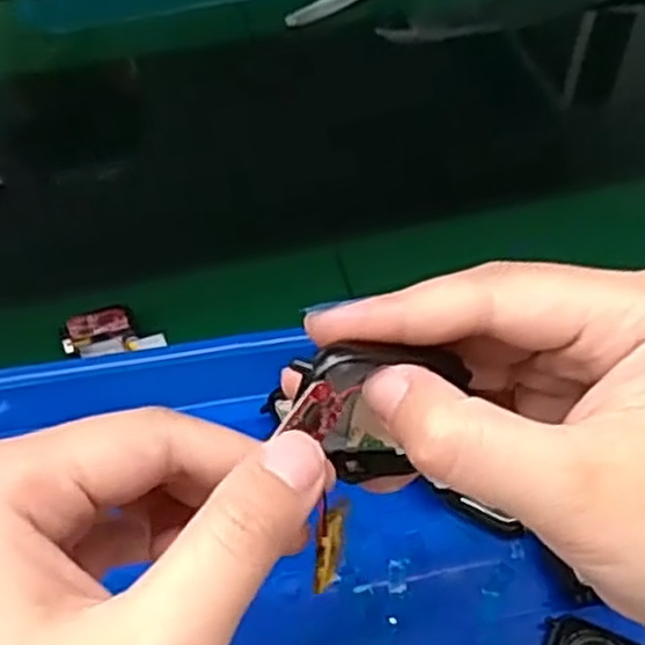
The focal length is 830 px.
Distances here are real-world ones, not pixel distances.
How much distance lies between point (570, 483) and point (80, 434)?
10.3cm

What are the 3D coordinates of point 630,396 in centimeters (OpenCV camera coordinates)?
(6.9, 1.7, 18.5)

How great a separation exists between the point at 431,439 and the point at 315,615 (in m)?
0.192

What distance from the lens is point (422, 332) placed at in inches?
7.55

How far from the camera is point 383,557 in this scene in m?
0.350

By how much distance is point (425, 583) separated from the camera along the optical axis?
0.344 m

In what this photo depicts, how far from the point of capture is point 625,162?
1860mm

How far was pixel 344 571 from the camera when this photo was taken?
346mm

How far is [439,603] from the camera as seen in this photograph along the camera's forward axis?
1.109 ft

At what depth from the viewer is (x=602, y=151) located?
192.0 centimetres

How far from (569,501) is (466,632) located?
17.9 cm

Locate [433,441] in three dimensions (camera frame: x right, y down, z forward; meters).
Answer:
(0.024, 0.026, 0.175)

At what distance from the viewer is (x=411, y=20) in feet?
2.831

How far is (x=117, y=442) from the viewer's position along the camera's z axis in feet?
0.554

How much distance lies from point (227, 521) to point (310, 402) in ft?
0.121

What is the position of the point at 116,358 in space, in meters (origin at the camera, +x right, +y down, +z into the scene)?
(-0.104, 0.021, 0.435)

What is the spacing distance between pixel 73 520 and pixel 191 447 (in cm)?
2.9
